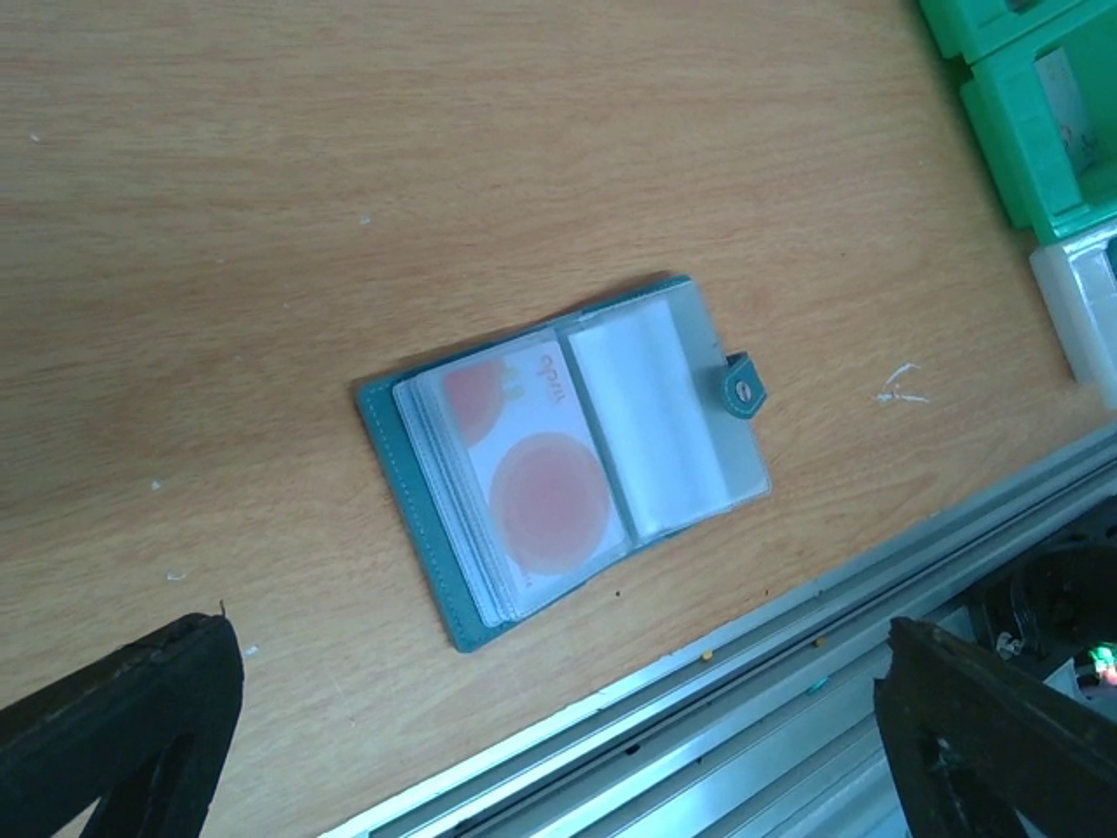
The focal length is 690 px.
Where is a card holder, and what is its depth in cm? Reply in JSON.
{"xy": [555, 449], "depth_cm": 26.3}
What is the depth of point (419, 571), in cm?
24.7
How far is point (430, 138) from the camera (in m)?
0.264
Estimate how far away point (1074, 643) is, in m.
0.408
